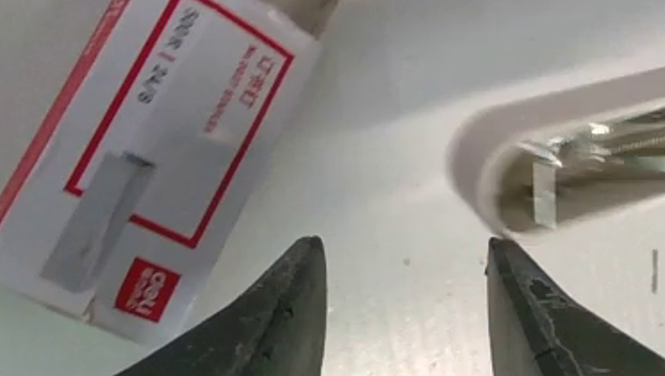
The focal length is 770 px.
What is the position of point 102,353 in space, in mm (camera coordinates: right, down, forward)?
(-45, 33, 158)

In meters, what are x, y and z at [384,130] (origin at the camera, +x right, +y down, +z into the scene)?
(0.012, -0.013, 0.178)

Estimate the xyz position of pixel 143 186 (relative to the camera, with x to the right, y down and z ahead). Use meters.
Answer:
(-0.034, 0.000, 0.143)

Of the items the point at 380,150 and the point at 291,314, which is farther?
the point at 380,150

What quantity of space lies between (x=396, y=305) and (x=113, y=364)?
0.063 metres

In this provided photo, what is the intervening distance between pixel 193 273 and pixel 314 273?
0.112 ft

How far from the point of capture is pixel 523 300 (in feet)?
0.351

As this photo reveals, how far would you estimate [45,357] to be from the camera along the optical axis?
0.505 ft

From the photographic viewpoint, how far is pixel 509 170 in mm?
138

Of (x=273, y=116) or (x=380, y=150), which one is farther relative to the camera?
(x=380, y=150)

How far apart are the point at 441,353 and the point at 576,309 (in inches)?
3.40

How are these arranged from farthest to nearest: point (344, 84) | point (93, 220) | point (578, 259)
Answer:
point (578, 259) > point (344, 84) > point (93, 220)

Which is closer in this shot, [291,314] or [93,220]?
[291,314]

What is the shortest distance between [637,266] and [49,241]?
0.497ft

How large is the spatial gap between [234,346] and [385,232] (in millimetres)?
88

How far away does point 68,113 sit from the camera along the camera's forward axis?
0.458ft

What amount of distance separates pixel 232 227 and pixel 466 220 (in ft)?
0.203

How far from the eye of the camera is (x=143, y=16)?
14.2 cm

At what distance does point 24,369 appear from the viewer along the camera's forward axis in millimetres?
153

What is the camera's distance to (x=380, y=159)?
0.178 meters

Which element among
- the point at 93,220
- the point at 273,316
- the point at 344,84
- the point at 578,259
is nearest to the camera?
the point at 273,316

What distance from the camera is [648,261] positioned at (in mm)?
210

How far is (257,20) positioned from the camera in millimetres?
149
